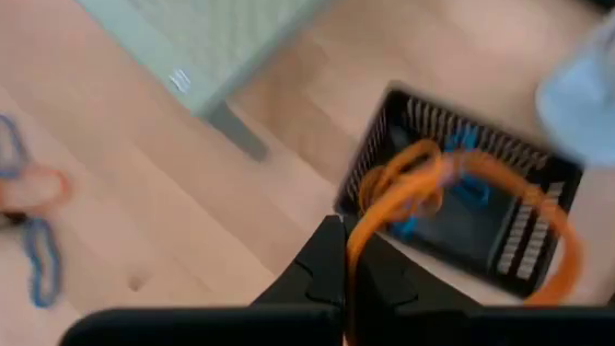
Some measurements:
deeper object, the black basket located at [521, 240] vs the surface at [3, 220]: The surface at [3, 220]
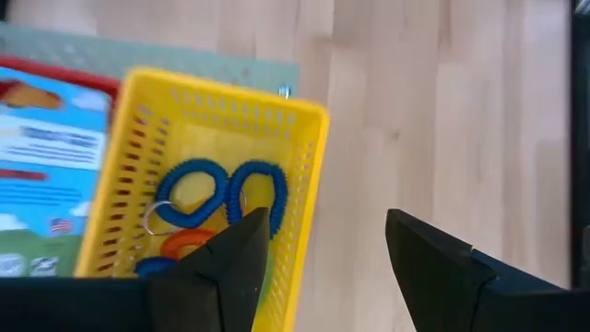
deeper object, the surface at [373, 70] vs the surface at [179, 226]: The surface at [373, 70]
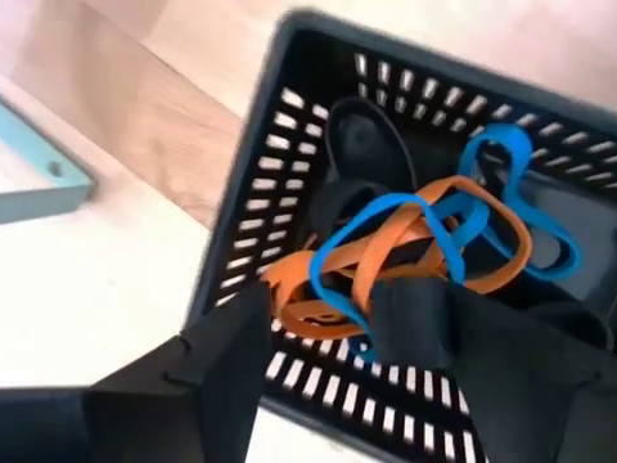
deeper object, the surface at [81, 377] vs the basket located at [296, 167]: The surface at [81, 377]
